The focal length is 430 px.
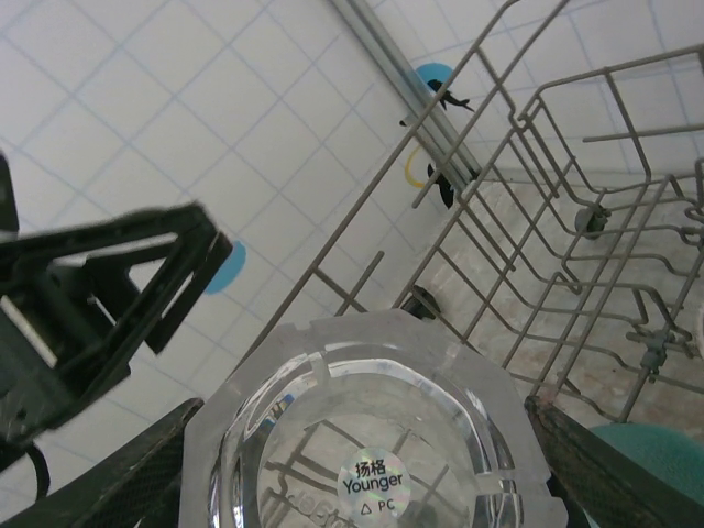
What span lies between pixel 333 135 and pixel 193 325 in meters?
0.329

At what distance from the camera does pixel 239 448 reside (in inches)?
2.81

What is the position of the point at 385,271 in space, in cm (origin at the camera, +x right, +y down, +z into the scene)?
(4.8, 1.1, 70.5)

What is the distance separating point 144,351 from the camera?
1.841ft

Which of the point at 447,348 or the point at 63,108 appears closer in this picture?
the point at 447,348

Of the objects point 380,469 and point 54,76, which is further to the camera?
point 54,76

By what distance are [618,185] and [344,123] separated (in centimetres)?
36.0

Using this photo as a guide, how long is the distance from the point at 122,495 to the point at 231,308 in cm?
55.7

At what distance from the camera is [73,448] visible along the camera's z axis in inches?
21.46

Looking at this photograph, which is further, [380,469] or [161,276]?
[161,276]

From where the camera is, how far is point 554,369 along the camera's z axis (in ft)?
1.260

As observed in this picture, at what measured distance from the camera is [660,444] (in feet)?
0.729

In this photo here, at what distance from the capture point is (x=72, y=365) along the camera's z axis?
0.472 ft

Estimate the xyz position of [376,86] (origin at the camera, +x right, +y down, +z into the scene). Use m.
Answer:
(0.030, -0.261, 0.629)

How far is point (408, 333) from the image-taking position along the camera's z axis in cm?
9.7

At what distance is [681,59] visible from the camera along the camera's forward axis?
36.0 cm

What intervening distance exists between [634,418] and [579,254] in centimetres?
18.3
